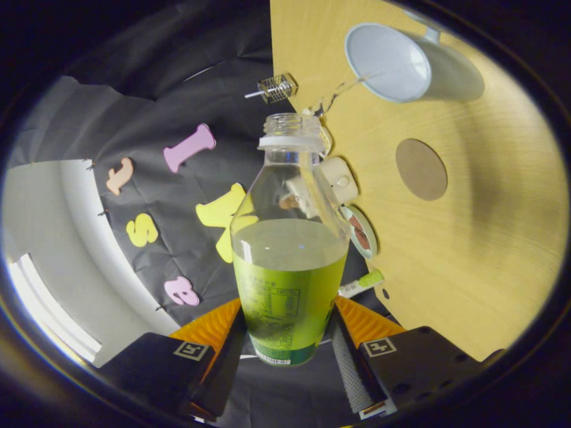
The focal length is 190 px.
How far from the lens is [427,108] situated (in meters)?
0.136

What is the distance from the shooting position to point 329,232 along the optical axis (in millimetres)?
74

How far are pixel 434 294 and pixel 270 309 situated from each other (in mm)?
429

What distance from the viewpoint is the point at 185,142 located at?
0.754 m

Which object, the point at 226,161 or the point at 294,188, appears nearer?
the point at 294,188

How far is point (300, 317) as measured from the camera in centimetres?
7.7

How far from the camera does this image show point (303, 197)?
76mm

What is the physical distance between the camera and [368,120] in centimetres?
28.3

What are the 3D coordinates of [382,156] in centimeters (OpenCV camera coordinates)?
(17.8, -12.4, 30.8)

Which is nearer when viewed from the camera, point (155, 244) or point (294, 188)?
point (294, 188)

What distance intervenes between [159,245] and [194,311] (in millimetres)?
518

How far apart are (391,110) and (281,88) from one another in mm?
358

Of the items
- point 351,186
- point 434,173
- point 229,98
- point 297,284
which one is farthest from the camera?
point 229,98

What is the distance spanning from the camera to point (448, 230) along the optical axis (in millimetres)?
208

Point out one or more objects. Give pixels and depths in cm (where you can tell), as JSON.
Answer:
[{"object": "white cup", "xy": [392, 62]}, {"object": "bottle", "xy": [288, 267], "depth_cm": 6.9}, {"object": "light wooden table", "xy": [473, 249]}, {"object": "round brown coaster", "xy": [421, 169], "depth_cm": 22.2}]

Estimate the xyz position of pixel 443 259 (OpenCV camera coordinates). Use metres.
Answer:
(0.276, 0.089, 0.239)

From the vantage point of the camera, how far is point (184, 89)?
0.671 meters

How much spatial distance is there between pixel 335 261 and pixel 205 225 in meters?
0.857
